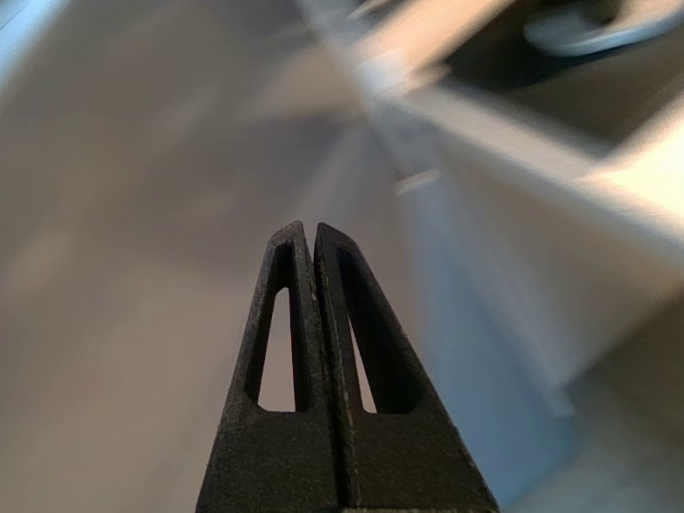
From the camera's viewpoint, is point (586, 50) closer in than point (411, 315)? True or false?
True.
Taking 1300 mm as the threshold, is point (169, 135) beyond it from the camera? True or false?
False.
Which one is deeper in the image, point (242, 268) or point (21, 77)? Tell me briefly.
That would be point (242, 268).
Estimate the camera's range to point (665, 216). Tell me briefly.
Roughly 411 mm from the viewpoint.
depth from camera for point (527, 122)
Tell me briefly.
529 mm or so.
distance point (21, 77) and point (242, 268)
Tell me briefly.
Estimated: 300 mm.
distance point (527, 122) and point (665, 216)
Tell me briefly.
Roughly 160 mm.
